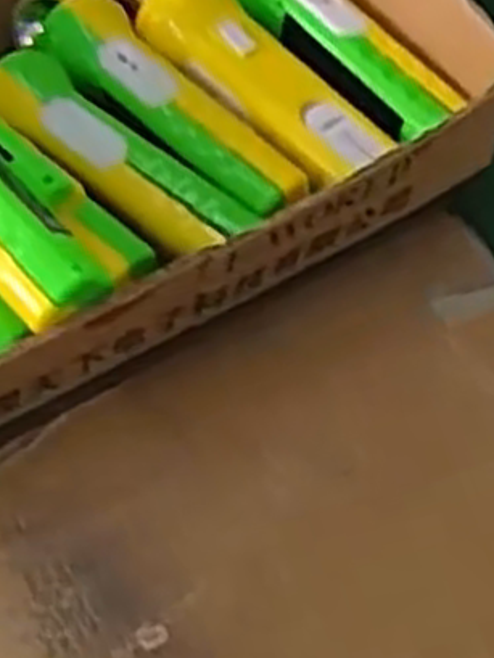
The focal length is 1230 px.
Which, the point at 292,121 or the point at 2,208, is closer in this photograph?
the point at 2,208

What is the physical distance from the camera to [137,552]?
50.1 centimetres

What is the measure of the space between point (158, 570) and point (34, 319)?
4.49 inches

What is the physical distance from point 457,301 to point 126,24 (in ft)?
0.70

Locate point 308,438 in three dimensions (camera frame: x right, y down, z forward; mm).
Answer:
(27, 48, 546)

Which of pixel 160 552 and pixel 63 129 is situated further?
pixel 63 129

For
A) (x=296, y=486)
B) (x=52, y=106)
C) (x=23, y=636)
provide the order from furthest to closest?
(x=52, y=106) > (x=296, y=486) > (x=23, y=636)

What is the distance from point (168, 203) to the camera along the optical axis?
22.55 inches

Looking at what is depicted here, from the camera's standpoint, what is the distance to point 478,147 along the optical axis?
0.60 meters

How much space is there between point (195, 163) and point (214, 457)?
0.453 ft

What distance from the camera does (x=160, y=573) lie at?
497mm

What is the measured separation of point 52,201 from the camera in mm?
526

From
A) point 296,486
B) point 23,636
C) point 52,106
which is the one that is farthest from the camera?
point 52,106

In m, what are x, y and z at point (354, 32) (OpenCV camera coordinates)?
(0.052, -0.143, 0.637)

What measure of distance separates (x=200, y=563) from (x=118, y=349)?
9.8 cm

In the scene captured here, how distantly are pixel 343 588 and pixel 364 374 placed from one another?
0.353 feet

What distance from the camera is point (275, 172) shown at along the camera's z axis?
58.0cm

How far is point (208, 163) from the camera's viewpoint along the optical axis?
577 millimetres

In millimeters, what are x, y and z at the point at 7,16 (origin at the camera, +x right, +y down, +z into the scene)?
(-127, -163, 666)

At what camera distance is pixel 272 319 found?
0.58 metres

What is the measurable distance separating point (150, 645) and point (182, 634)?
0.047 ft

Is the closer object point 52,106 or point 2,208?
point 2,208

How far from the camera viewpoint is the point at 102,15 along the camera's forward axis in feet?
2.11
